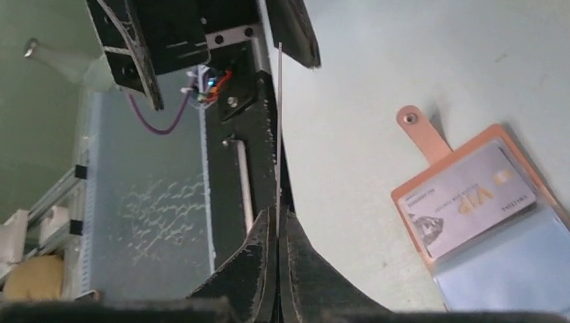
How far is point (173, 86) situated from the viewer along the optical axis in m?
0.717

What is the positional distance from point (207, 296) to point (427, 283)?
300 millimetres

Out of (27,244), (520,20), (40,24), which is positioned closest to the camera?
(520,20)

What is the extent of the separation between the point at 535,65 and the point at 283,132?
0.266 meters

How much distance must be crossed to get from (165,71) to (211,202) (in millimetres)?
311

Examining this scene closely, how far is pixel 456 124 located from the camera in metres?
0.360

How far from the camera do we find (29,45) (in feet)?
2.658

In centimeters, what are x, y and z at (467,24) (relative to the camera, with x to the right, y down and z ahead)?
(16.0, -12.0, 38.0)

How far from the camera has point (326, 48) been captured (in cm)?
49.6

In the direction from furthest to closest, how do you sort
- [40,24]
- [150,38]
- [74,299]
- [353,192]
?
[40,24]
[74,299]
[353,192]
[150,38]

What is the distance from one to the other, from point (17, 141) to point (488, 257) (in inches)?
66.91

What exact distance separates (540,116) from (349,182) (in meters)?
0.171

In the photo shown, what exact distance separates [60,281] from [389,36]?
75.5 centimetres

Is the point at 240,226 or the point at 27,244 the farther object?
the point at 27,244

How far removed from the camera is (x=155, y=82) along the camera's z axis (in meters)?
0.203

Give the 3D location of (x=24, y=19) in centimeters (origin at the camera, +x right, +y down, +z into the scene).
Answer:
(-80.7, -43.9, 132.7)

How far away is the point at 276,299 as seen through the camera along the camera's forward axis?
0.252ft

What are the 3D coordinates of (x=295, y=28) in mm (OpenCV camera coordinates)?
(5, -67, 220)

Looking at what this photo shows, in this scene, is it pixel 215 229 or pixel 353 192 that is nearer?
pixel 353 192

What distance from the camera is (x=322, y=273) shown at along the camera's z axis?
3.53 inches

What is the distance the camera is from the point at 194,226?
0.569 m

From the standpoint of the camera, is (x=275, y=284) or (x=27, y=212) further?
(x=27, y=212)

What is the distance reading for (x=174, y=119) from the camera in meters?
0.687
